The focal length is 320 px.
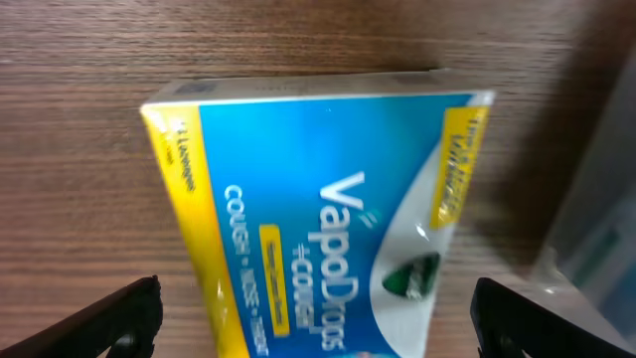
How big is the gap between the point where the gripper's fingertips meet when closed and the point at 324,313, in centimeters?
1.4

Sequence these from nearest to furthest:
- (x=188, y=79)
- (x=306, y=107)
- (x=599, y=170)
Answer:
(x=306, y=107), (x=188, y=79), (x=599, y=170)

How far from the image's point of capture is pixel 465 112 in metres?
0.075

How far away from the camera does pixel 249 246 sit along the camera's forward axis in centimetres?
8.8

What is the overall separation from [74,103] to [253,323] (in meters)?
0.087

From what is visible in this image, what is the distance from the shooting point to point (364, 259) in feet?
0.306

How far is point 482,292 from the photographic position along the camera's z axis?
0.090 metres

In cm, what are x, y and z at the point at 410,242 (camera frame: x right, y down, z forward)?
(2.6, 1.8, 9.2)

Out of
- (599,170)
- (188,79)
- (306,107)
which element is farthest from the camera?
(599,170)

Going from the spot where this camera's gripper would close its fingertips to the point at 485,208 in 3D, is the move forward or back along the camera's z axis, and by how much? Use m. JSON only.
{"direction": "forward", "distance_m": 0.034}

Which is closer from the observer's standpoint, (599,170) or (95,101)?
(95,101)

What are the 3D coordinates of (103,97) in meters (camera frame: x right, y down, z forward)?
(-0.063, -0.024, 0.093)

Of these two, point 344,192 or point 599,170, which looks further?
point 599,170

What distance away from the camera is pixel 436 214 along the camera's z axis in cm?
8.8

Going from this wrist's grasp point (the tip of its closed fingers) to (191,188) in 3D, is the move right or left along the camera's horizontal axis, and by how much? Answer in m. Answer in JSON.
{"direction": "left", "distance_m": 0.030}

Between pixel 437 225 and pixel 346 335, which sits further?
pixel 346 335

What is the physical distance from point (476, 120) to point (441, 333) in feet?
0.453

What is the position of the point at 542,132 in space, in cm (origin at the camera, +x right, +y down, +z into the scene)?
(7.9, -1.7, 11.4)

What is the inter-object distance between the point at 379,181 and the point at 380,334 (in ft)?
0.210

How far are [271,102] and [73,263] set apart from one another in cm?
11.1

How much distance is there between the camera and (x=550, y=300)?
0.162 m

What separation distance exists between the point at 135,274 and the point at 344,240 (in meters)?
0.093

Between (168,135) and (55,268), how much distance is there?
96 millimetres

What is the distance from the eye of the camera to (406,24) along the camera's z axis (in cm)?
9.1

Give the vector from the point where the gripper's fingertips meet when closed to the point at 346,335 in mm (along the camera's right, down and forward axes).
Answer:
(11, 21, 17)

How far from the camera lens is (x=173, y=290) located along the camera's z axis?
0.446 feet

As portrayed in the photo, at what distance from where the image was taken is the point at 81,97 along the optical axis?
0.093 m
